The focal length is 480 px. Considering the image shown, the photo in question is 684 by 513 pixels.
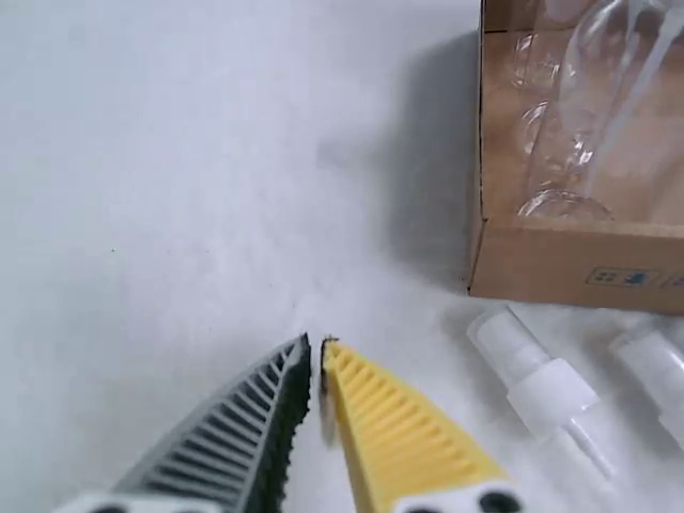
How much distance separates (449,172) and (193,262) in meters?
0.111

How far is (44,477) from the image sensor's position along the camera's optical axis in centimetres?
17.0

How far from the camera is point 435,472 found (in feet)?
0.283

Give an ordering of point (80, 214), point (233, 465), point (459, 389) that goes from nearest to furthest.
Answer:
point (233, 465) < point (459, 389) < point (80, 214)

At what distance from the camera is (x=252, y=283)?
0.190 m

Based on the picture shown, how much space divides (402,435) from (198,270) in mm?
126

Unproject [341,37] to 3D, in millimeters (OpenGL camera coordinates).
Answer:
(-1, 110, -242)

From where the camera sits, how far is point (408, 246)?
0.186 metres

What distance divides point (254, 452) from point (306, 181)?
0.136 m

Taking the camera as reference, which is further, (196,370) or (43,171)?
(43,171)

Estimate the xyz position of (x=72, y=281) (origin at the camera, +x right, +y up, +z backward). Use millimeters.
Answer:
(-114, -9, -204)

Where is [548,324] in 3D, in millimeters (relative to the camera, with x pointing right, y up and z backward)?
(70, -22, -166)

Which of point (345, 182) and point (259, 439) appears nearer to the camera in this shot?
point (259, 439)

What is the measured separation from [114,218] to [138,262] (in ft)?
0.090

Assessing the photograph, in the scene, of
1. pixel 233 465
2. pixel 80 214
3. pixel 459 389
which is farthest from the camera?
pixel 80 214

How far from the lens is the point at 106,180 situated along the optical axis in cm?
22.5

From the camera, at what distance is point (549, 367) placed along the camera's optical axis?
151 mm

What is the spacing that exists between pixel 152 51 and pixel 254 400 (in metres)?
0.223

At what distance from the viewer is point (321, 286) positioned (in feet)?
0.607

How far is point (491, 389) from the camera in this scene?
0.524ft

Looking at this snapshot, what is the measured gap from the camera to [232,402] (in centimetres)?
10.4

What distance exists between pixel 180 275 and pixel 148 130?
8.3 centimetres

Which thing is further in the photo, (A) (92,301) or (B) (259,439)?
(A) (92,301)
